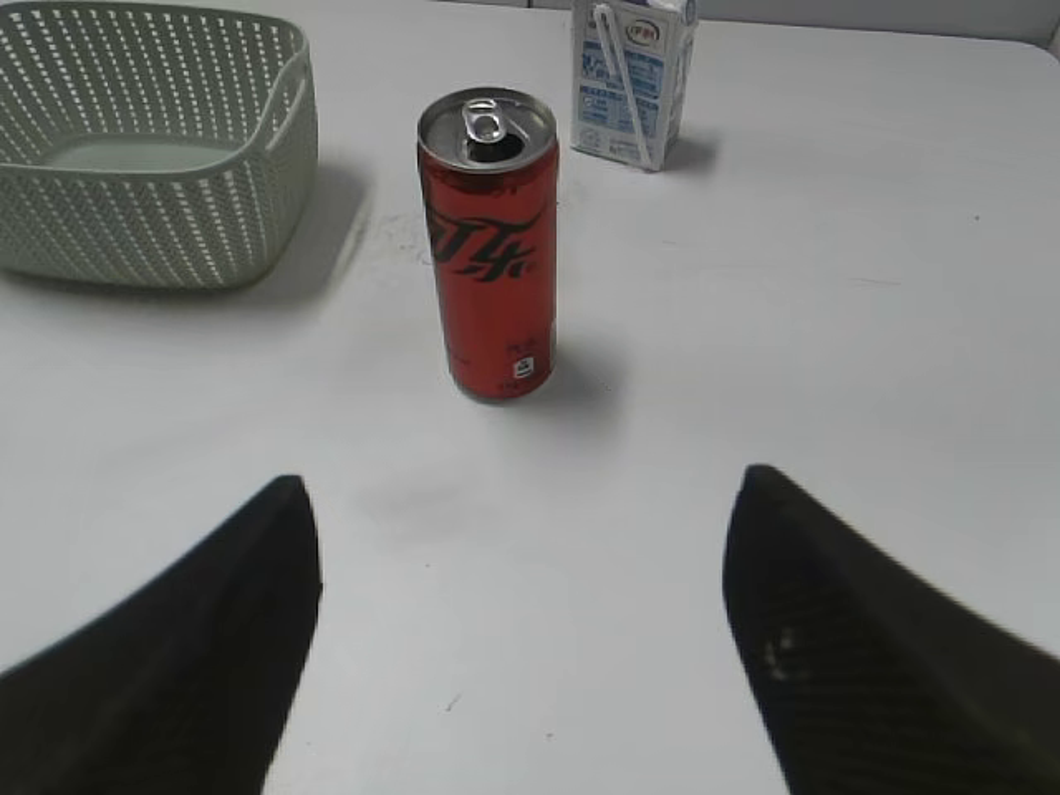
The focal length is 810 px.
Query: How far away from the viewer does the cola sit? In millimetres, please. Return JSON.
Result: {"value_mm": 342}
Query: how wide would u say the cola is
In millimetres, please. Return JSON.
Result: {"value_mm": 57}
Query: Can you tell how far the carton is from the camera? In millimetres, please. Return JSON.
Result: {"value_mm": 500}
